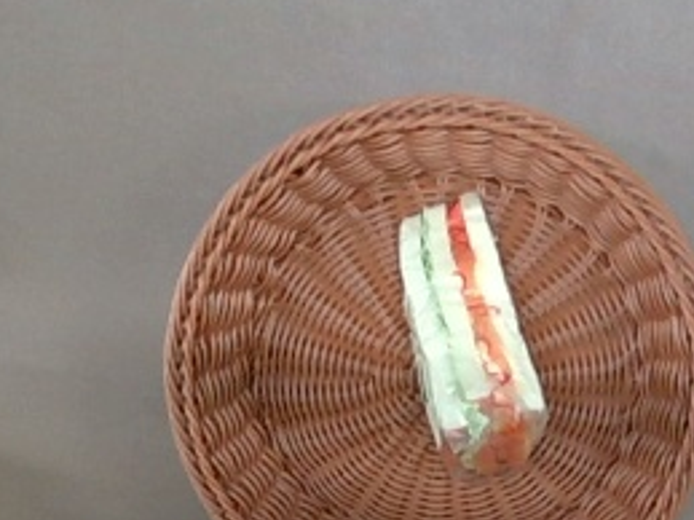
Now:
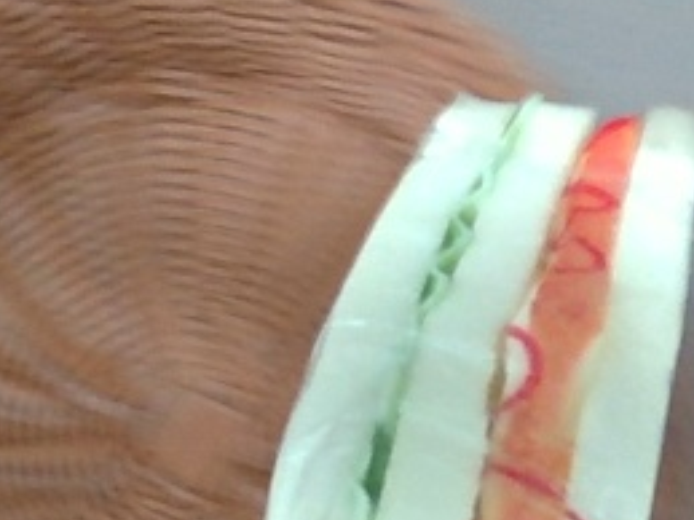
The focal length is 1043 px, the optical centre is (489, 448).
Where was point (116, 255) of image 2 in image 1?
[368, 292]
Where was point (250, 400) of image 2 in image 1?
hidden
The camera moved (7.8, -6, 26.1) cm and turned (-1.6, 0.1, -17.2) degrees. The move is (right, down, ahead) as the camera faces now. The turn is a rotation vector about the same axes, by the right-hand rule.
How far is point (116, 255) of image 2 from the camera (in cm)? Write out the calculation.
In image 1: (368, 292)
Lens distortion: small
With the camera's turn undone = (368, 292) rotated by (1.6, -0.1, 17.2) degrees = (422, 233)
Shift in x = 422 − 116 = 306 px
Pixels from centre = 422 − 489 = -67 px
Depth = (focal length × move right − pixels from centre × move ahead) ÷ shift = (1043 × 7.8 − (-67) × 26.1) ÷ 306 = (8135.4 − (-1748.7)) ÷ 306 = 9884.1 ÷ 306 = 32.3 cm
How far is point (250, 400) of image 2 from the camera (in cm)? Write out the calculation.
In image 1: hidden, so can't triangulate
Estimated depth ≈ 33.0 cm
